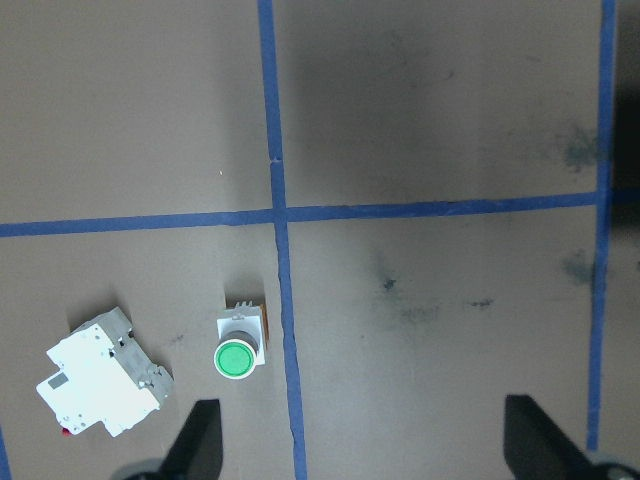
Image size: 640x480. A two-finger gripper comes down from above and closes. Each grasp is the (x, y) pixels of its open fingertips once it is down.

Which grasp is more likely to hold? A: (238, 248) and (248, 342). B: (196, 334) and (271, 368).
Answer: B

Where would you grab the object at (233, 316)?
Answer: [[207, 347], [279, 337]]

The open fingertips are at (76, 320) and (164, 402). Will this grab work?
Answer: Yes

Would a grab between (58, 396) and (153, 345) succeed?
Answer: Yes

